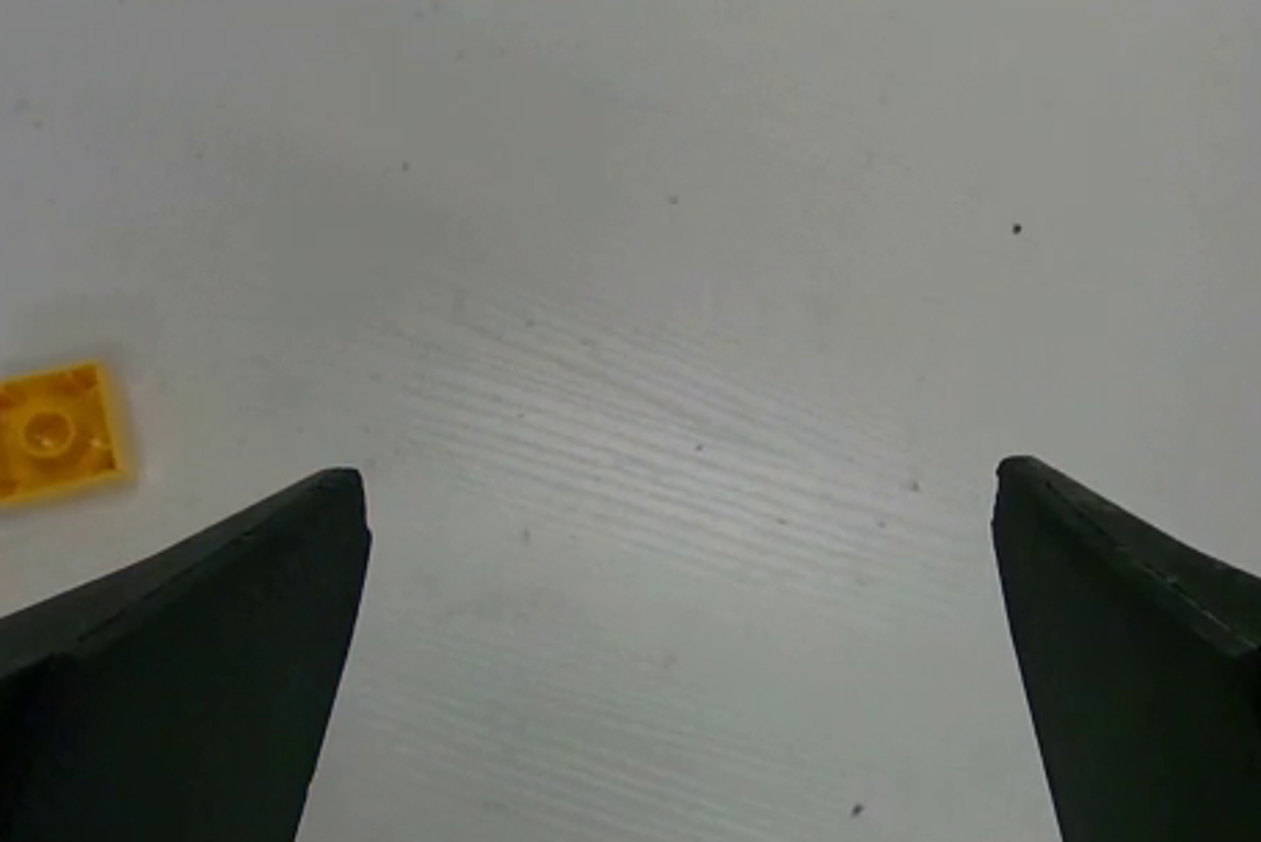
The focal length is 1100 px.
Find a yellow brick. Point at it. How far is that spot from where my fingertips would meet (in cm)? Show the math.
Where the fingertips would meet: pixel (679, 486), depth ≈ 14.9 cm
Yellow brick: pixel (53, 434), depth ≈ 28.2 cm
Forward = object depth − fingertip depth = 28.2 − 14.9 = 13.3 cm
Right of the fingertips ≈ -16.8 cm
Down from the fingertips ≈ 0.4 cm
Total distance = √(forward² + right² + down²) = √(13.3² + (-16.8)² + 0.4²) = 21.4 cm
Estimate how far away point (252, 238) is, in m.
0.327
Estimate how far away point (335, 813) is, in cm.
29.5
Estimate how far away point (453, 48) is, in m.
0.359
